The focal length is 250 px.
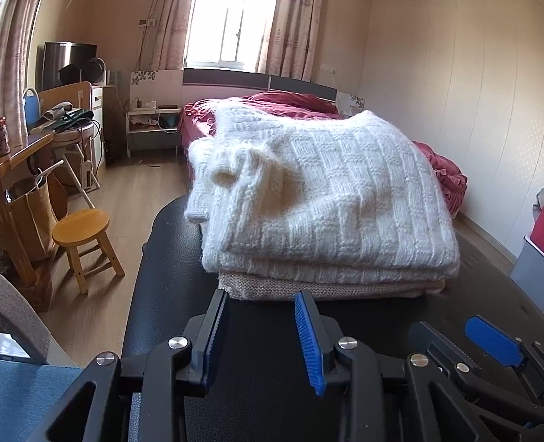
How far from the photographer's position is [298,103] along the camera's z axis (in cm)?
211.5

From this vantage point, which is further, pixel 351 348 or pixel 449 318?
pixel 449 318

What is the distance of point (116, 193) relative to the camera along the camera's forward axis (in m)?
1.379

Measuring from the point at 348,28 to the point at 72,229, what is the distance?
349.4 centimetres

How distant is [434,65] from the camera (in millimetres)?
1863

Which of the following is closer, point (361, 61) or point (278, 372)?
point (278, 372)

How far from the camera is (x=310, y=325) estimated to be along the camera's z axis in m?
0.081

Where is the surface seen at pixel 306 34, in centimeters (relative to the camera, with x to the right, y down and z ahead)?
(41.4, -213.5, 218.0)

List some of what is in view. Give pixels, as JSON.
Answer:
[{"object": "white knit sweater", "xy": [323, 190]}, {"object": "beige knit", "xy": [327, 287]}]

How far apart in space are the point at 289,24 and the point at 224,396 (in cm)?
298.5

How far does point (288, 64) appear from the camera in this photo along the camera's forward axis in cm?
232.7

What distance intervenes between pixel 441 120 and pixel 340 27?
1.685 meters

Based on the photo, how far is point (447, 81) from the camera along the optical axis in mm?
1804

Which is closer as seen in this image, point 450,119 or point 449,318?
point 449,318

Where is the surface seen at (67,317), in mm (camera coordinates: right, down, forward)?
(-715, 332, 582)

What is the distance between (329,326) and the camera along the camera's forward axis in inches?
3.25

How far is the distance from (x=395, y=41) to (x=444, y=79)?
880 millimetres

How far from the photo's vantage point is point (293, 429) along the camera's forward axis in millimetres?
113
